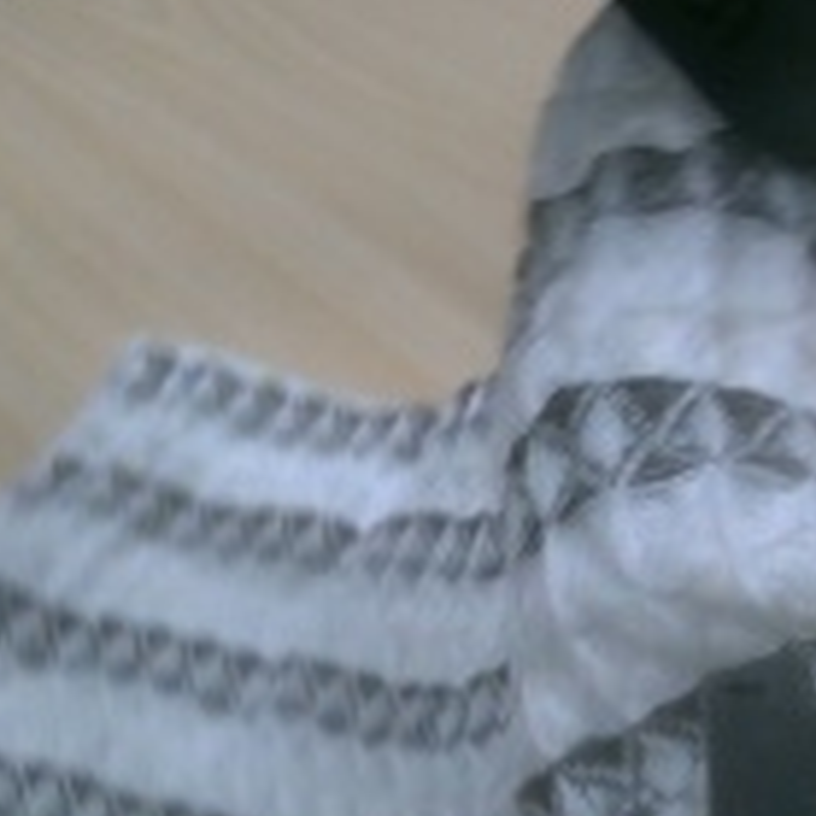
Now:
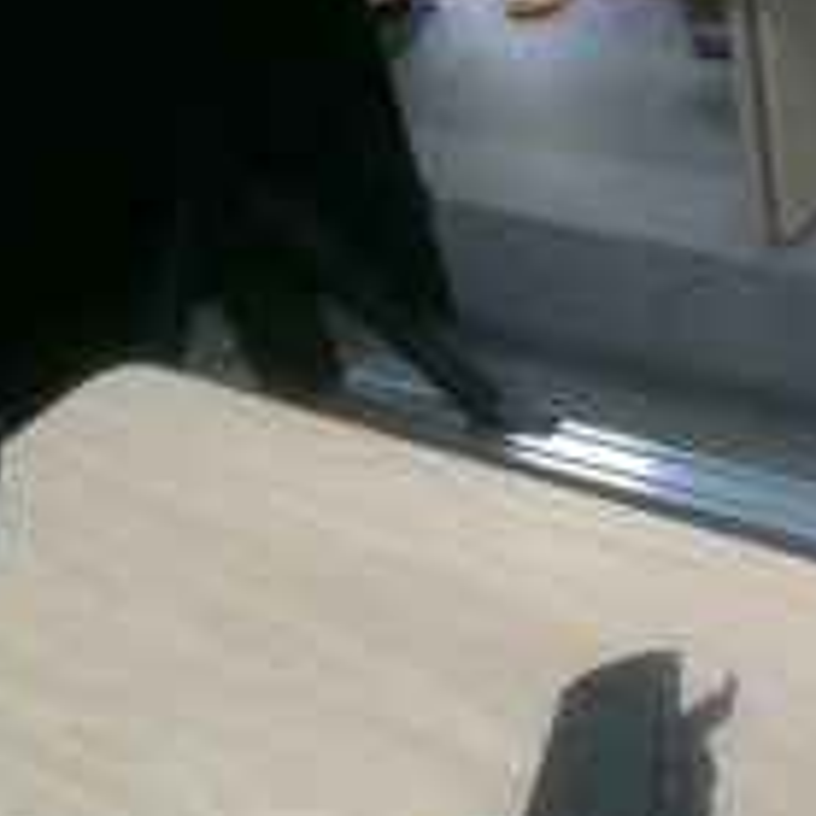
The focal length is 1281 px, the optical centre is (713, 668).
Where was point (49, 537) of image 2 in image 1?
out of view
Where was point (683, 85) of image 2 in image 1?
out of view
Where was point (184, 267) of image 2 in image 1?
out of view
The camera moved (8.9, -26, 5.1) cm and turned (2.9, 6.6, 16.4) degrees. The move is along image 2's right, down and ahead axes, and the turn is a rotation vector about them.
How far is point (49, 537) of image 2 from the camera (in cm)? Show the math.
In image 1: out of view, so can't triangulate
Depth by eye ≈ 50.2 cm
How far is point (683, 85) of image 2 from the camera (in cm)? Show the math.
In image 1: out of view, so can't triangulate
Depth by eye ≈ 200.4 cm
